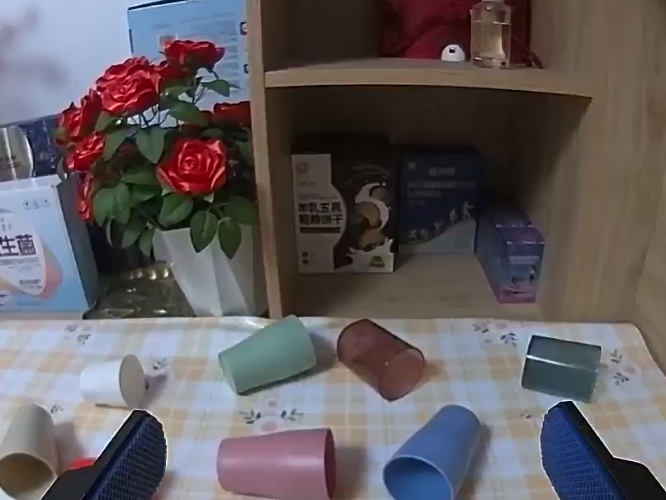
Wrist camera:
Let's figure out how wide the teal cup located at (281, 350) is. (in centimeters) 6.5 centimeters
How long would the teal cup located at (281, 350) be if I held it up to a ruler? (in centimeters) 10.9 centimeters
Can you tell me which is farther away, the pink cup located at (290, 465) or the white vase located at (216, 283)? the white vase
